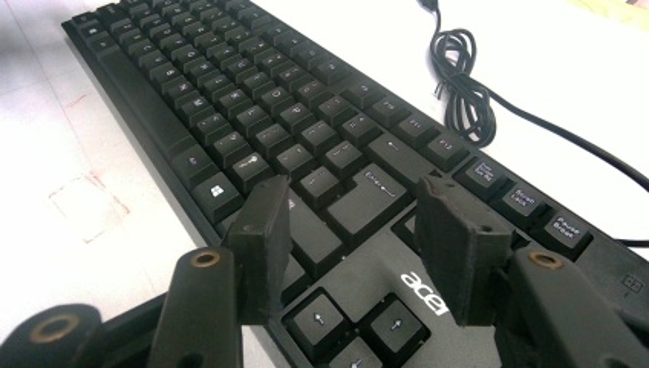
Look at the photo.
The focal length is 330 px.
Operator: Of the point at (110, 146) and the point at (80, 29), which has the smaller depth?
a) the point at (110, 146)
b) the point at (80, 29)
Robot: a) the point at (110, 146)
Operator: Where along the depth axis is the point at (31, 197), counting from the camera?
a) 17.5 cm
b) 30.4 cm
Robot: a) 17.5 cm
Operator: Is the point at (518, 152) in excess of 40 cm from the lens?
a) No
b) Yes
Robot: a) No
Operator: For this image, is the point at (423, 59) less than 43 cm away from the camera?
a) Yes
b) No
Robot: a) Yes
